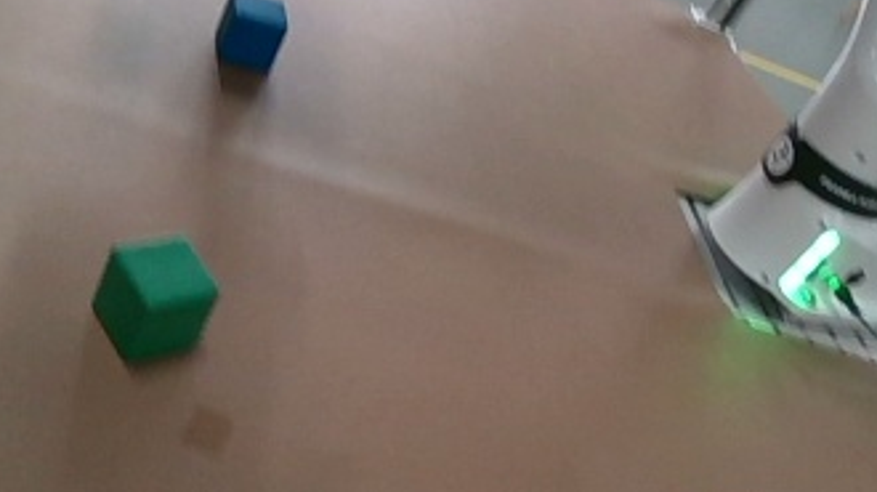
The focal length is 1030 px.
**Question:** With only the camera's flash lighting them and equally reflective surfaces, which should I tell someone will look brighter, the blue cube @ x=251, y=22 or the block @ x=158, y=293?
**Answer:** the block

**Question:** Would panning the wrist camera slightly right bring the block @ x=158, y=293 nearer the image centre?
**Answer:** no

